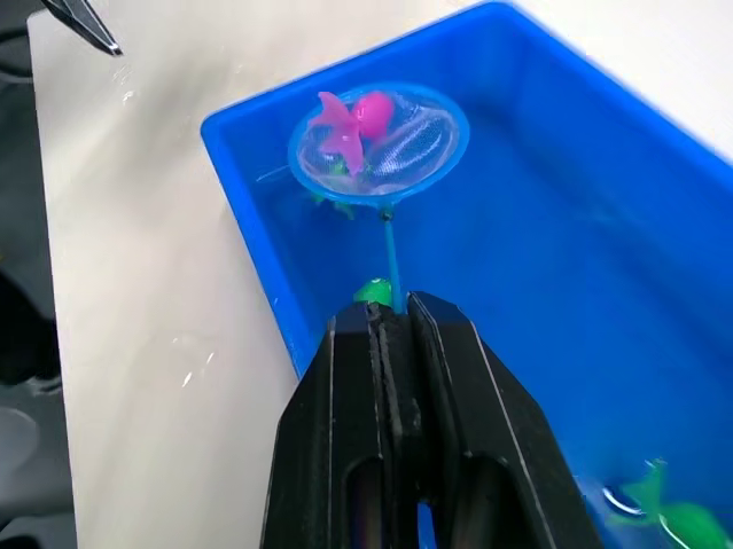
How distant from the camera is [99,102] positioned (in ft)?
1.267

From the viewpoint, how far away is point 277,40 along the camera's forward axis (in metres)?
0.392

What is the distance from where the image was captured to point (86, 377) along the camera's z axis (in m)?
0.260

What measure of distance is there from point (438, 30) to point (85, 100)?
0.322 meters

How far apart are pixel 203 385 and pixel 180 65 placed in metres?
0.300

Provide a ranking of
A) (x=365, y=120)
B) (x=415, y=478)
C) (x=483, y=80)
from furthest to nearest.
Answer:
(x=483, y=80) → (x=365, y=120) → (x=415, y=478)

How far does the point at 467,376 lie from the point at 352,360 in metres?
0.017

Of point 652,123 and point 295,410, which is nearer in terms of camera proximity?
point 295,410

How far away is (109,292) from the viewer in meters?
0.287

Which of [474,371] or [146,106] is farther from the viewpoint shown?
[146,106]

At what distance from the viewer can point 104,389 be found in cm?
25.5

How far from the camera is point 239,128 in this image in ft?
0.793

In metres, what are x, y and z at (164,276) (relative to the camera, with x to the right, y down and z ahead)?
(-0.128, 0.001, 0.284)

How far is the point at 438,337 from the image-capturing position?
0.069m

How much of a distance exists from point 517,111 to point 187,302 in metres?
0.229

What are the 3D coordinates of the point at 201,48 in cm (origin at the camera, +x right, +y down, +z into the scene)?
(-15.1, -20.6, 40.6)

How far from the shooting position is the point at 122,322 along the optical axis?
27.4 centimetres
